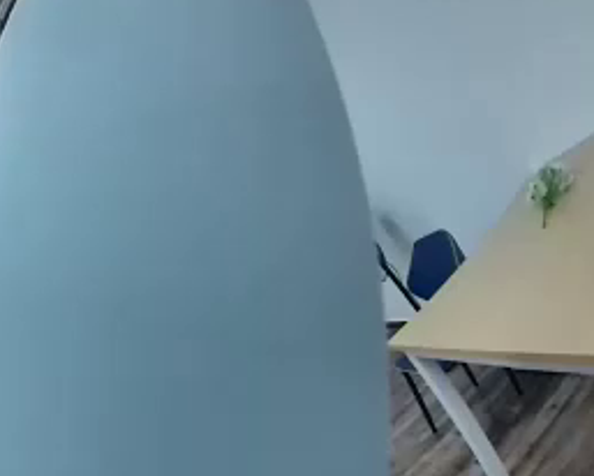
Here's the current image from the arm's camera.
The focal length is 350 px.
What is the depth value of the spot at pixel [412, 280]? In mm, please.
2195mm.
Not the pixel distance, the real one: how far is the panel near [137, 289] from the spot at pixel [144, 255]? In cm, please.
0.6cm.
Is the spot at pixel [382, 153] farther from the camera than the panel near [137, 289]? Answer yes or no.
Yes.
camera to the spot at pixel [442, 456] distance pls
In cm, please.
179.4cm.
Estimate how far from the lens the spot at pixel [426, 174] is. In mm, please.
2245mm.
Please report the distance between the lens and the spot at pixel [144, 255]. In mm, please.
57mm.
